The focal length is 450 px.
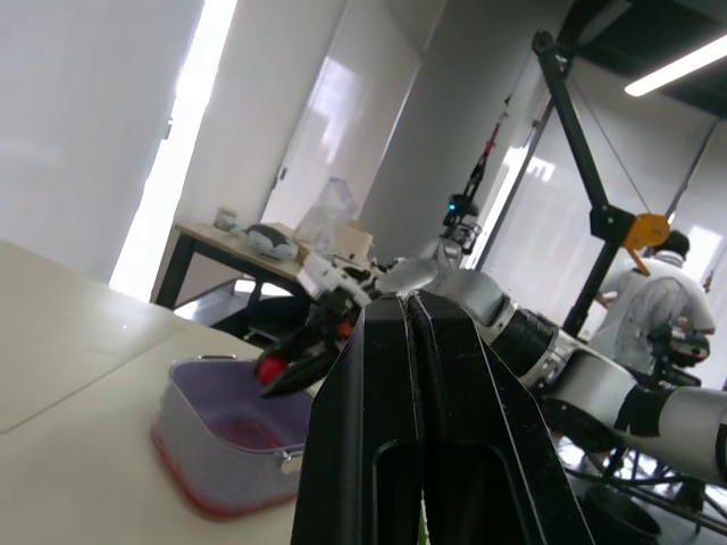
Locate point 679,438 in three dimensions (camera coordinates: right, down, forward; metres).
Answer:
(0.237, 0.124, 0.330)

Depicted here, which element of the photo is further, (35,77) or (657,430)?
(35,77)

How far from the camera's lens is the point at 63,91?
91.1 cm

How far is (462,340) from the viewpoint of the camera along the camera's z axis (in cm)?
7.2

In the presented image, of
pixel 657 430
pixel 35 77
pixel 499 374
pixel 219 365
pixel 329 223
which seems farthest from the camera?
pixel 329 223

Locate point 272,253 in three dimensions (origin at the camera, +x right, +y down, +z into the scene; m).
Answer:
(-0.271, -0.057, 1.324)

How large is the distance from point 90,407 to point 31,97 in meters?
0.739

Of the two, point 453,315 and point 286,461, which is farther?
point 286,461

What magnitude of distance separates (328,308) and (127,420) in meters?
0.237

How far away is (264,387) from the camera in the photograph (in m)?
0.413

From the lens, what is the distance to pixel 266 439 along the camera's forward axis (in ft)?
1.515

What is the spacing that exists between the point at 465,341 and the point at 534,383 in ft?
1.119

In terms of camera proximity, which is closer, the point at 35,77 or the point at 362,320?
the point at 362,320

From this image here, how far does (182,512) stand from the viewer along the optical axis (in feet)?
1.156

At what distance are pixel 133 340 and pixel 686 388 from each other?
0.609 m

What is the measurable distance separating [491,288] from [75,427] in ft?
1.275

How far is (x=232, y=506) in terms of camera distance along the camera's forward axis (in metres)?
0.366

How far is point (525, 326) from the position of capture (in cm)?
37.9

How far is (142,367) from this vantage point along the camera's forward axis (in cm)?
53.3

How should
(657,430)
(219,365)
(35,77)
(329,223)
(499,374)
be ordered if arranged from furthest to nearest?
(329,223) → (35,77) → (219,365) → (657,430) → (499,374)

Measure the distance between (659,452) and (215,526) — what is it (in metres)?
0.354

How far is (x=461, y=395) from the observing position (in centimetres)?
6.3

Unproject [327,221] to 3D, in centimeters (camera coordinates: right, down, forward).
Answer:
(-12.0, -17.1, 149.7)
